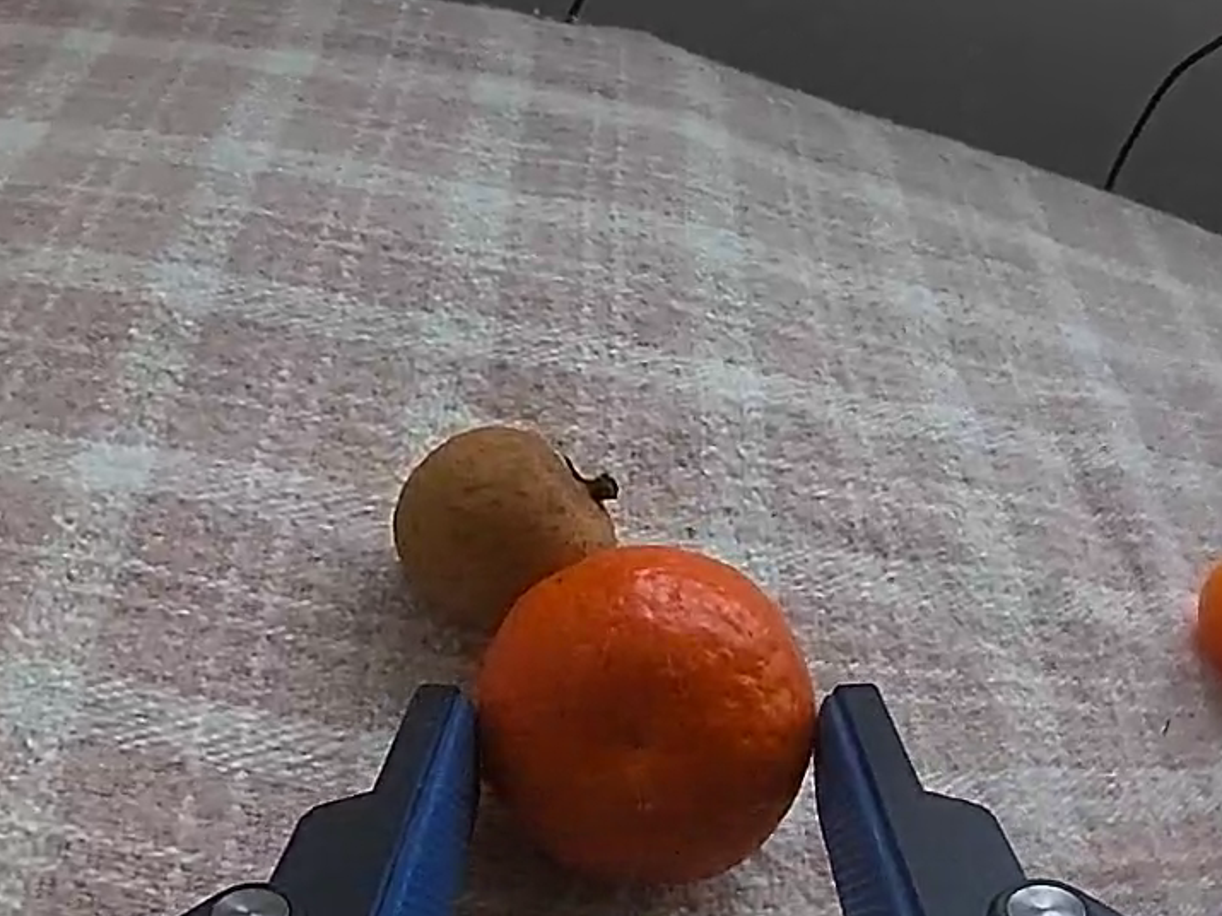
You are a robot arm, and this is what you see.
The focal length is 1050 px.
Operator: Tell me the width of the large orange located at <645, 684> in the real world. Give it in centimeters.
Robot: I'd put it at 4 cm.
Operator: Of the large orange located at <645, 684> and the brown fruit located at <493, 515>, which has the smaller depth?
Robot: The large orange.
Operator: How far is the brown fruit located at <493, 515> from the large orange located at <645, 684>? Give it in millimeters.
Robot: About 34 mm.
